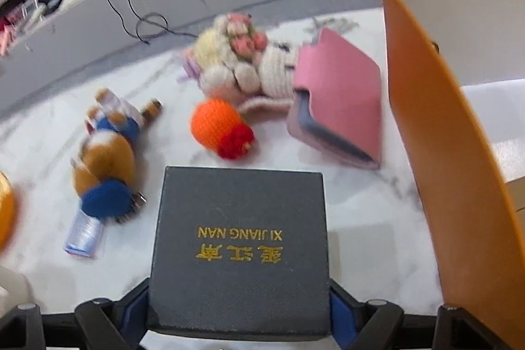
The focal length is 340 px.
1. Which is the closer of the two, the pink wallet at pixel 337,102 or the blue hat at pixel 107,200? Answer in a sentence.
Depth-wise, of the pink wallet at pixel 337,102 and the blue hat at pixel 107,200, the nearer is the pink wallet.
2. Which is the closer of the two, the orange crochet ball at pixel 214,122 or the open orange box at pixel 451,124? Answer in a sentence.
Depth-wise, of the orange crochet ball at pixel 214,122 and the open orange box at pixel 451,124, the nearer is the open orange box.
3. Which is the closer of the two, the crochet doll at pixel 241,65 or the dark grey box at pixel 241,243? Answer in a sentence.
Depth-wise, of the crochet doll at pixel 241,65 and the dark grey box at pixel 241,243, the nearer is the dark grey box.
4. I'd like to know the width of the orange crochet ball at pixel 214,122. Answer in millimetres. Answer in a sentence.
The orange crochet ball at pixel 214,122 is roughly 38 mm across.
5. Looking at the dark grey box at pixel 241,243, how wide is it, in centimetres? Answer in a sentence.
The dark grey box at pixel 241,243 is roughly 6.3 cm across.
